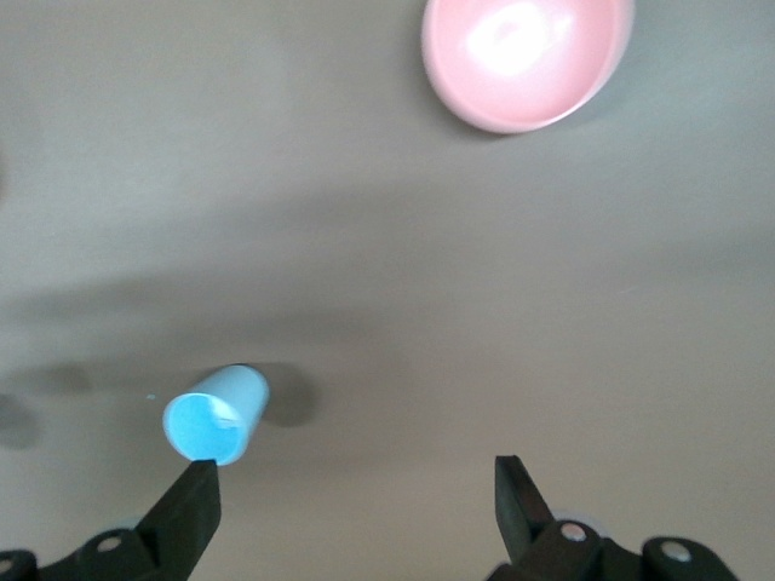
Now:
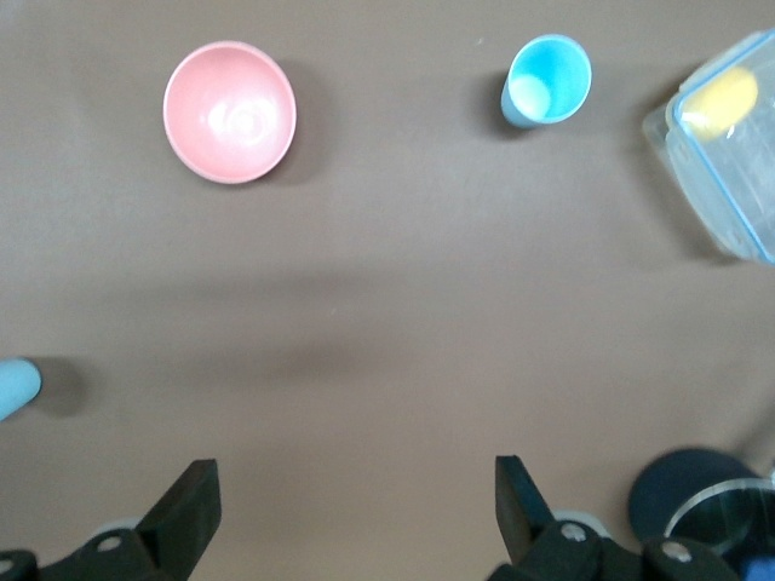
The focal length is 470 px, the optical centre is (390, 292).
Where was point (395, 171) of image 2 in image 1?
[736, 87]
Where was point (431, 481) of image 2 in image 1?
[746, 489]
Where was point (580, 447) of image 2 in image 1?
out of view
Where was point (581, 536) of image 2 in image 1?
on the gripper
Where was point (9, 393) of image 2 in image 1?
[251, 414]
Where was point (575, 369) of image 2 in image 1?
out of view
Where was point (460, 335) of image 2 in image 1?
out of view
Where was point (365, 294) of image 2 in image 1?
[675, 265]
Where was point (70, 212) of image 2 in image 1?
[286, 191]
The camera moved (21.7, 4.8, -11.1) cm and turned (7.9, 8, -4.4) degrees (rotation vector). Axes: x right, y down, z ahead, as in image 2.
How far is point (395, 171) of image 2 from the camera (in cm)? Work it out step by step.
Same point in image 1: (736, 87)
Lens distortion: small
Corrected for the turn = (736, 87) rotated by (-7.9, -8, 4.4) degrees = (642, 195)
Disparity in x = 642 - 395 = 247 px
Pixels from centre = 642 - 390 = 252 px
Depth = (focal length * move right - pixels from centre * move ahead) / disparity = (470 * 21.7 - 252 * (-11.1)) / 247 = (10199 - (-2797.2)) / 247 = 12996.2 / 247 = 52.6 cm
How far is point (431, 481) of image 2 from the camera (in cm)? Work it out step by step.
Same point in image 1: (746, 489)
Lens distortion: small
Corrected for the turn = (746, 489) rotated by (-7.9, -8, 4.4) degrees = (655, 573)
Disparity in x = 655 - 431 = 224 px
Pixels from centre = 655 - 390 = 265 px
Depth = (focal length * move right - pixels from centre * move ahead) / disparity = (470 * 21.7 - 265 * (-11.1)) / 224 = (10199 - (-2941.5)) / 224 = 13140.5 / 224 = 58.7 cm
